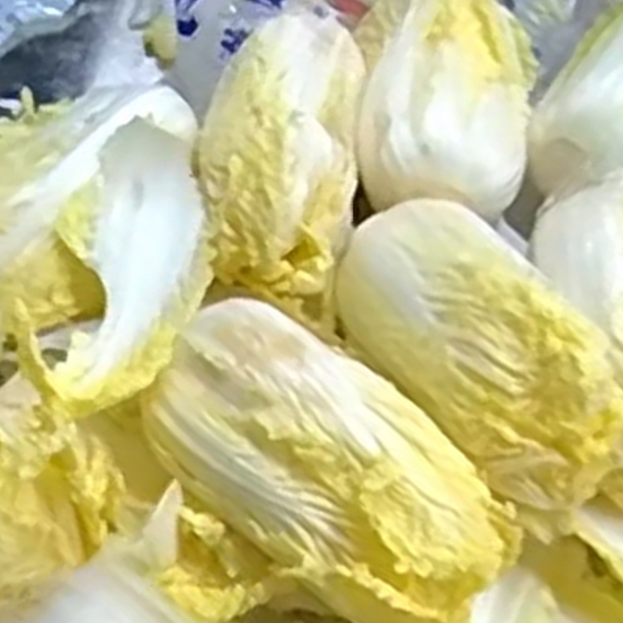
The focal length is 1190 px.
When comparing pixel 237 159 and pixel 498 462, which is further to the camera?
pixel 237 159

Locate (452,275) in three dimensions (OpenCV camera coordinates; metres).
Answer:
(0.052, -0.013, 0.445)

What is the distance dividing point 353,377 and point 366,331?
0.039m

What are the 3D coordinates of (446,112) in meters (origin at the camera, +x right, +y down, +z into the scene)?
(0.055, -0.082, 0.499)

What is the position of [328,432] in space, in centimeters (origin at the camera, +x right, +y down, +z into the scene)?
(0.6, 4.2, 41.2)

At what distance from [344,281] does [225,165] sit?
0.225 ft

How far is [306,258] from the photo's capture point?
0.483m

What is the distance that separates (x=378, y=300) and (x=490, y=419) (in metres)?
0.073

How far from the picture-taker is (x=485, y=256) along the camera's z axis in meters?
0.446

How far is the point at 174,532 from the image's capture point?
432 millimetres

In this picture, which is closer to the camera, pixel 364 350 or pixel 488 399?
pixel 488 399

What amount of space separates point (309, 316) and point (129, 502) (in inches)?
4.22

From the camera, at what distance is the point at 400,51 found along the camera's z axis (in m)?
0.519

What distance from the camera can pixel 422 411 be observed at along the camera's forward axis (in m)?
0.433

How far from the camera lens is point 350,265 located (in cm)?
48.8

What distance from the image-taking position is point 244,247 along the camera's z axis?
46.8 cm

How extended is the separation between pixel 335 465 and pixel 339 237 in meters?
0.118

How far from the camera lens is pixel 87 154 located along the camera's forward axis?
18.34 inches

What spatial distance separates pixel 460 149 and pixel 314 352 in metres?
0.121

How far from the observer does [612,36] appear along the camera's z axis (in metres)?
0.535

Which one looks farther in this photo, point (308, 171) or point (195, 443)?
point (308, 171)
